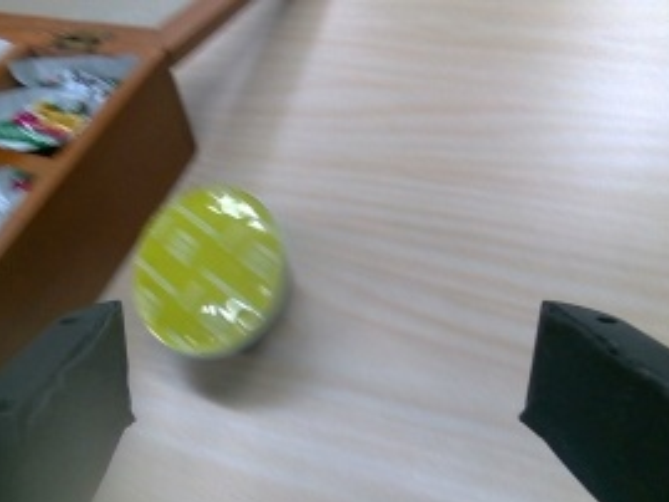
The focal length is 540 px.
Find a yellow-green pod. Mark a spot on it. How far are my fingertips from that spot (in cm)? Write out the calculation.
Where the fingertips would meet: at (322, 329), depth ≈ 11.2 cm
Yellow-green pod: at (210, 269), depth ≈ 17.0 cm
Forward = object depth - fingertip depth = 17.0 - 11.2 = 5.8 cm
Right of the fingertips ≈ -3.1 cm
Down from the fingertips ≈ -1.5 cm
Distance = √(forward² + right² + down²) = √(5.8² + (-3.1)² + (-1.5)²) = 6.7 cm
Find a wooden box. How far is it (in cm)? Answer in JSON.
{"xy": [65, 234], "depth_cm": 18.1}
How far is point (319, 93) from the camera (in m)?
0.26
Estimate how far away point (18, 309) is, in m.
0.17
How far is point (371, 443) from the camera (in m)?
0.17
